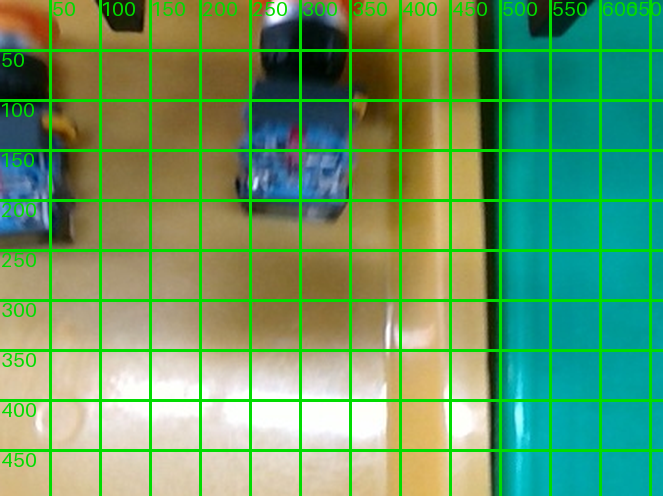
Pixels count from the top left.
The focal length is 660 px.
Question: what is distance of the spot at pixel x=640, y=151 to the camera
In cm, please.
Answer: roughly 24.2 cm

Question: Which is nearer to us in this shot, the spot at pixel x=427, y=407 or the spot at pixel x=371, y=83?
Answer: the spot at pixel x=427, y=407

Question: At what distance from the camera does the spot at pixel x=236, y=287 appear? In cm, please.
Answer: roughly 22.2 cm

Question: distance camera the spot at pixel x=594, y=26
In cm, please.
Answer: roughly 24.9 cm

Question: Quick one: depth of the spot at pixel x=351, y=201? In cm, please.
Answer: roughly 23.1 cm

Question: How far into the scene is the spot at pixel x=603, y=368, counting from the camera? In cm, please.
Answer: roughly 22.7 cm

